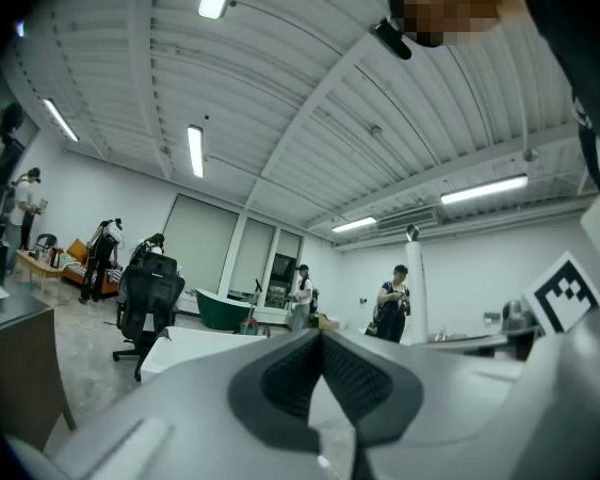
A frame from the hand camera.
The range from the camera to pixel (442, 184) is 1.83 m.
In camera coordinates, pixel (351, 302) has a depth of 4.15 m.
The camera is separated from pixel (221, 174) by 2.94 m.
As far as I can tell, pixel (355, 145) is 1.79 m from the camera.
The distance from the camera to pixel (412, 188) is 1.91 m.
In camera coordinates, pixel (368, 154) has a depth of 1.86 m.
